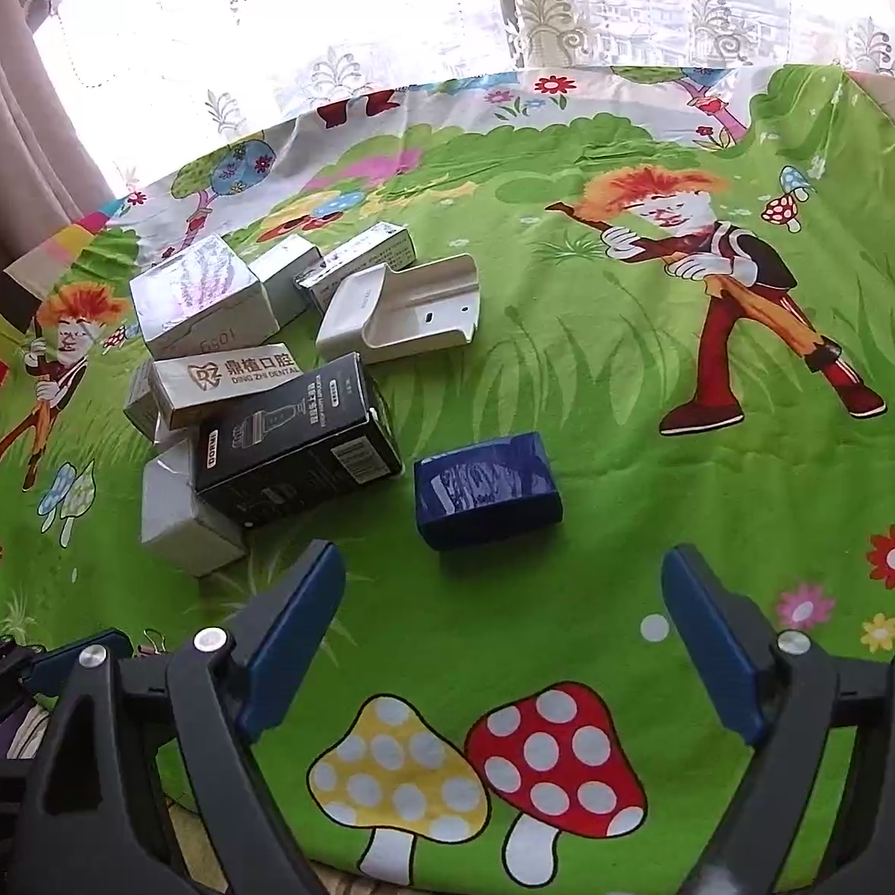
> Does the blue box at <486, 491> have a width larger than 2 centimetres?
Yes.
> Keeping the black carton at <280, 450> where it is, which way must the blue box at <486, 491> be moved to reach it, right or left?
left
